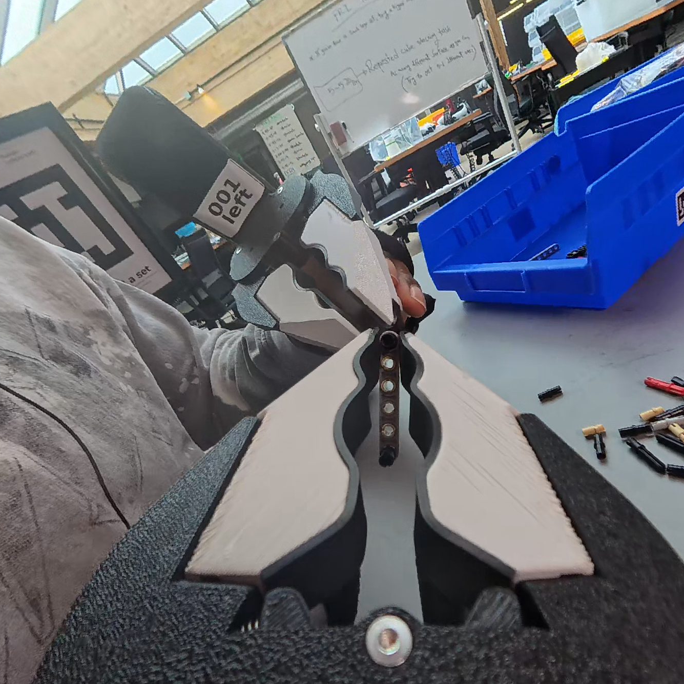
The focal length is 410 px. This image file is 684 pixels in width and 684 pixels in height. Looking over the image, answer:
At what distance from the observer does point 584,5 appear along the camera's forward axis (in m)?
3.473

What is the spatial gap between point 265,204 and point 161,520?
9.11 inches

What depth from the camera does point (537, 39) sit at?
4468 millimetres

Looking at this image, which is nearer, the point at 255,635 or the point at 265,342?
the point at 255,635

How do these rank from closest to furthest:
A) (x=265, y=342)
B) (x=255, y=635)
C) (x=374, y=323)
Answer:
1. (x=255, y=635)
2. (x=374, y=323)
3. (x=265, y=342)

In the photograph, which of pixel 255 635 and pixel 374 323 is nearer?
pixel 255 635

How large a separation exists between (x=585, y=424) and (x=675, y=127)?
250 millimetres

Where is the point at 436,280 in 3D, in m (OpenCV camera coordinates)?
(0.111, -0.069, 0.467)

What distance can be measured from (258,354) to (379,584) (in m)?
0.221

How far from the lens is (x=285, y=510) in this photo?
0.072m

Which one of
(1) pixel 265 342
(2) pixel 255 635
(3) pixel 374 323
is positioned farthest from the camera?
(1) pixel 265 342

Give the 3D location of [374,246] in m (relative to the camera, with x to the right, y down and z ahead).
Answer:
(0.016, -0.041, 0.186)

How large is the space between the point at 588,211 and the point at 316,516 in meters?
0.298

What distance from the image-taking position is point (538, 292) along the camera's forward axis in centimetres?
35.0

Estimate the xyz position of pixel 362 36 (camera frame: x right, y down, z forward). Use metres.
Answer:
(0.123, -1.482, 2.157)

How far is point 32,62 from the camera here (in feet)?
16.150

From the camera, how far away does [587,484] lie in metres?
0.071

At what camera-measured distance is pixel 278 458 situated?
0.084m

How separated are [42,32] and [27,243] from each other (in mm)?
6017

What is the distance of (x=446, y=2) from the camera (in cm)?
206.5

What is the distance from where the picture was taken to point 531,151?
51.0cm

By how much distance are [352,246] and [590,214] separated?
0.646 feet
